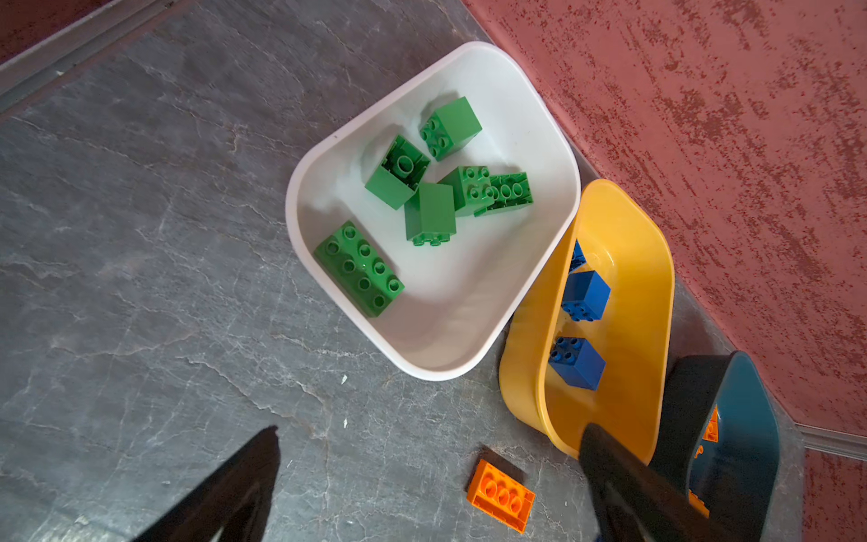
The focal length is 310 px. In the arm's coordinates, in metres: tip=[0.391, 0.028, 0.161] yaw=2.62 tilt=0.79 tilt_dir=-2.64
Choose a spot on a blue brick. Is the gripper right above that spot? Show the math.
Blue brick: at (588, 292)
Going straight down, the gripper lands at: (332, 380)
Error right in the image ≈ 0.247 m
Error up in the image ≈ 0.067 m
Image right, in the arm's axes = (cos(yaw), sin(yaw)) = (cos(2.62), sin(2.62)) = (-0.867, 0.498)
Image up, in the arm's axes = (-sin(yaw), cos(yaw)) = (-0.498, -0.867)
Move = error right · image right + error up · image up = 0.247 · (-0.867, 0.498) + 0.067 · (-0.498, -0.867) = (-0.248, 0.065) m
Goal = tip + move = (0.391, 0.028) + (-0.248, 0.065) = (0.143, 0.093) m
Length of the move = √((-0.248)² + 0.065²) = 0.256 m
Lined up (within 0.02 m)? 0.256 ≥ 0.02, so no
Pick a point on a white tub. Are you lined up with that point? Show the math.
White tub: at (468, 279)
Going straight down, the gripper lands at: (332, 380)
Error right in the image ≈ 0.118 m
Error up in the image ≈ 0.076 m
Image right, in the arm's axes = (cos(yaw), sin(yaw)) = (cos(2.62), sin(2.62)) = (-0.867, 0.498)
Image up, in the arm's axes = (-sin(yaw), cos(yaw)) = (-0.498, -0.867)
Move = error right · image right + error up · image up = 0.118 · (-0.867, 0.498) + 0.076 · (-0.498, -0.867) = (-0.140, -0.007) m
Goal = tip + move = (0.391, 0.028) + (-0.140, -0.007) = (0.251, 0.021) m
Length of the move = √((-0.140)² + (-0.007)²) = 0.140 m
Lined up (within 0.02 m)? 0.140 ≥ 0.02, so no
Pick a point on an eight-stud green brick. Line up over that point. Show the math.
Eight-stud green brick: at (347, 256)
Going straight down, the gripper lands at: (332, 380)
Error right in the image ≈ 0.002 m
Error up in the image ≈ 0.082 m
Image right, in the arm's axes = (cos(yaw), sin(yaw)) = (cos(2.62), sin(2.62)) = (-0.867, 0.498)
Image up, in the arm's axes = (-sin(yaw), cos(yaw)) = (-0.498, -0.867)
Move = error right · image right + error up · image up = 0.002 · (-0.867, 0.498) + 0.082 · (-0.498, -0.867) = (-0.043, -0.070) m
Goal = tip + move = (0.391, 0.028) + (-0.043, -0.070) = (0.348, -0.042) m
Length of the move = √((-0.043)² + (-0.070)²) = 0.082 m
Lined up already (within 0.02 m)? 0.082 ≥ 0.02, so no
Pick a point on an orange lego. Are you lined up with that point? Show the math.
Orange lego: at (498, 495)
Going straight down, the gripper lands at: (332, 380)
Error right in the image ≈ 0.142 m
Error up in the image ≈ -0.098 m
Image right, in the arm's axes = (cos(yaw), sin(yaw)) = (cos(2.62), sin(2.62)) = (-0.867, 0.498)
Image up, in the arm's axes = (-sin(yaw), cos(yaw)) = (-0.498, -0.867)
Move = error right · image right + error up · image up = 0.142 · (-0.867, 0.498) + (-0.098) · (-0.498, -0.867) = (-0.074, 0.156) m
Goal = tip + move = (0.391, 0.028) + (-0.074, 0.156) = (0.317, 0.184) m
Length of the move = √((-0.074)² + 0.156²) = 0.173 m
Lined up (within 0.02 m)? 0.173 ≥ 0.02, so no
